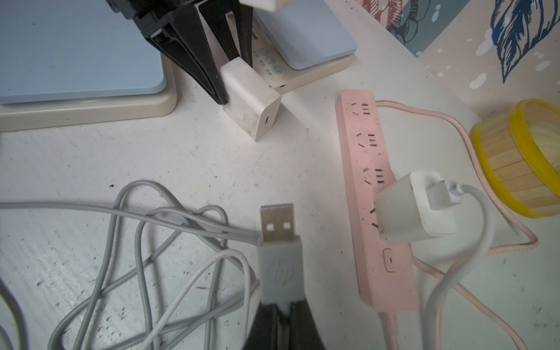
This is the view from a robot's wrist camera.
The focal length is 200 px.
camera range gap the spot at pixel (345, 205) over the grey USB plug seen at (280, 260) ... 6.1 in
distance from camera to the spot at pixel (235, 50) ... 8.2 in
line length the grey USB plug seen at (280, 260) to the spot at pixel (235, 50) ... 8.3 in
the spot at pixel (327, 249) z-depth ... 7.9 in
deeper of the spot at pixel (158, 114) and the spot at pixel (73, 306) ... the spot at pixel (158, 114)
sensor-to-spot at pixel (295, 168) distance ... 8.8 in
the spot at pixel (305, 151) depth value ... 9.3 in
